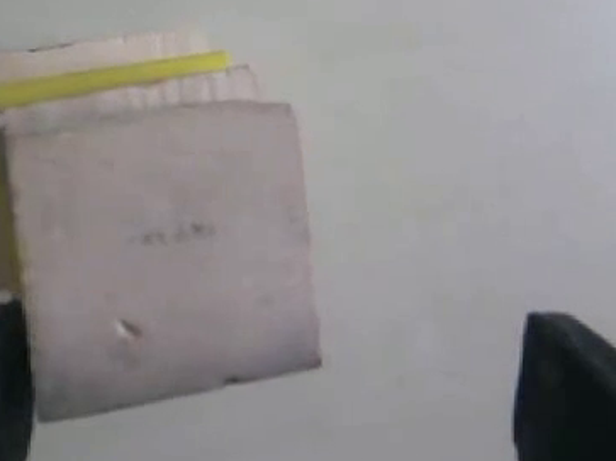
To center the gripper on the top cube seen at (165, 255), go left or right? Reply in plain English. To grasp the top cube seen at (165, 255), the jaws have to slide left.
